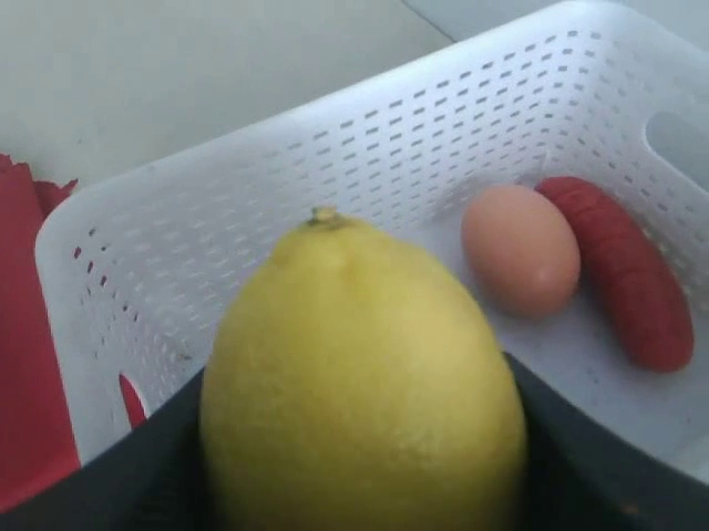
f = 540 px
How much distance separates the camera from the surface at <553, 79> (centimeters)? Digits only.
23.0
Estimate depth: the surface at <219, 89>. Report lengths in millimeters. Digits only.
341
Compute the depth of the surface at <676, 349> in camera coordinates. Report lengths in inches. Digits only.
7.8
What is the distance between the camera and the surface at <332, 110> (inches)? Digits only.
7.3
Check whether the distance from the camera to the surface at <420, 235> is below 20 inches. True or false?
True.
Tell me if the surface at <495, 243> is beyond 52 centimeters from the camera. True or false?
False.
